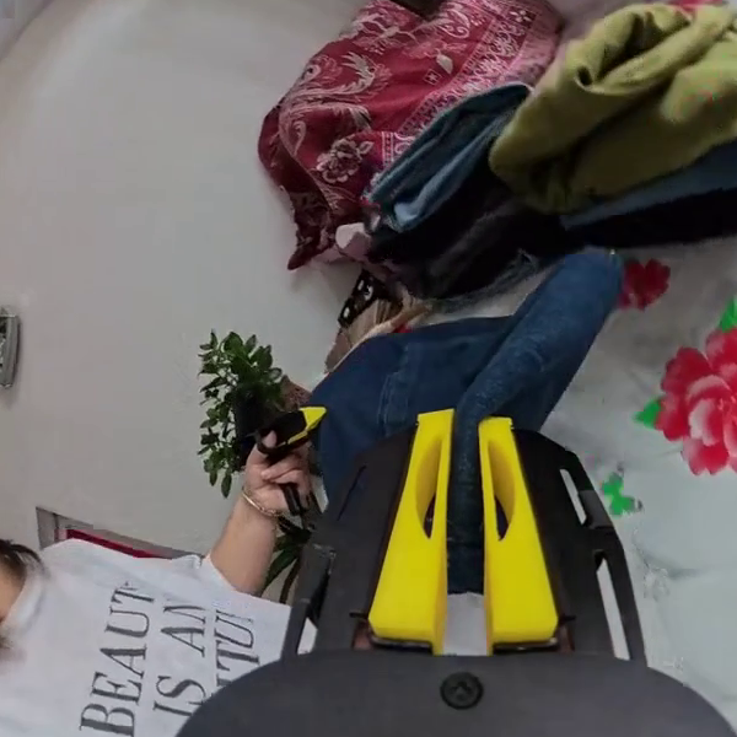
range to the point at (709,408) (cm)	19
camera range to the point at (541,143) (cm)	28
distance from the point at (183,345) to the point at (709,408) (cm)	135
